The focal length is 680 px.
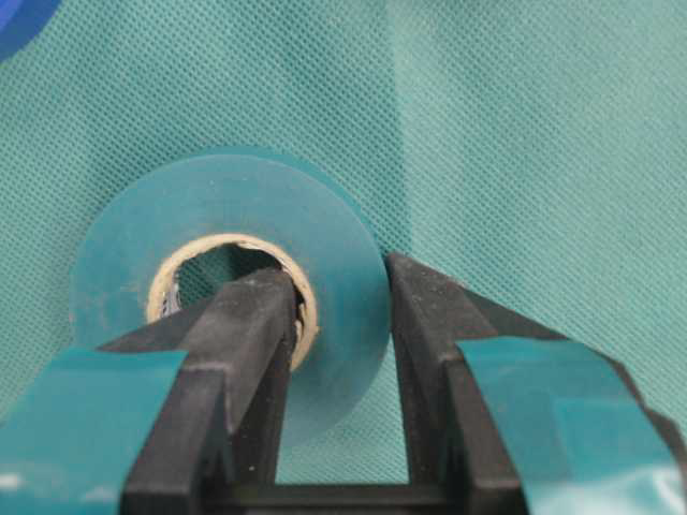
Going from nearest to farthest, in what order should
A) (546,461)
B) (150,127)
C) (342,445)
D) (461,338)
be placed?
1. (546,461)
2. (461,338)
3. (150,127)
4. (342,445)

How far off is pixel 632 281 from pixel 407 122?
0.069m

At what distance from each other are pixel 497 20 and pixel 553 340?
8.6cm

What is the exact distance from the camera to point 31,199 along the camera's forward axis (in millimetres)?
161

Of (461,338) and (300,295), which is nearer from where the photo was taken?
(461,338)

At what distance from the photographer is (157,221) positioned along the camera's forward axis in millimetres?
138

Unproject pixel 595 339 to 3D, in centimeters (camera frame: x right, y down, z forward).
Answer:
(6.6, 2.2, 17.2)

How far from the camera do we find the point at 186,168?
0.135m

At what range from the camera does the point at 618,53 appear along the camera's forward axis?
155 millimetres

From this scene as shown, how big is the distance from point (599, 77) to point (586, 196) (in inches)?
1.09

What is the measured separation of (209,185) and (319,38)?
0.044 metres

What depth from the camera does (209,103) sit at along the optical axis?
0.156 metres

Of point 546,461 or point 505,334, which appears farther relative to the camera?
point 505,334

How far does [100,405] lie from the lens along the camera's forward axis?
0.076 metres

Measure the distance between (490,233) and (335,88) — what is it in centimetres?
5.1

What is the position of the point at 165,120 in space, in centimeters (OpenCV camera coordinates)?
(-3.9, -3.0, 15.7)

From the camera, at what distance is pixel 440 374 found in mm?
90

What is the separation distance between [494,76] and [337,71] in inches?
1.41

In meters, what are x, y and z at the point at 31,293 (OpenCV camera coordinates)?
(-0.074, 0.010, 0.167)

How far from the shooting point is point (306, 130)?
15.8 centimetres

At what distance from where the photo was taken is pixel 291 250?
0.140 meters

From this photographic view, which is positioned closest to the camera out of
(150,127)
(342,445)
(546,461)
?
(546,461)

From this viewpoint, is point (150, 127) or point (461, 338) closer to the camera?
point (461, 338)
